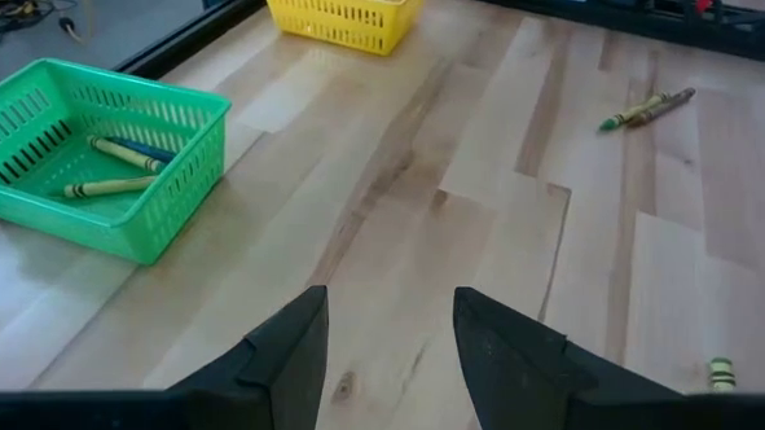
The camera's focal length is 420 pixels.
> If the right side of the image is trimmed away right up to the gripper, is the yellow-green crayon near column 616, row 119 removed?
yes
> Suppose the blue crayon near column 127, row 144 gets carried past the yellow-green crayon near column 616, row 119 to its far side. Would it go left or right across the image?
right
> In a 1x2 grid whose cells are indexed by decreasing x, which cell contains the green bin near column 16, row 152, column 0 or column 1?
column 1
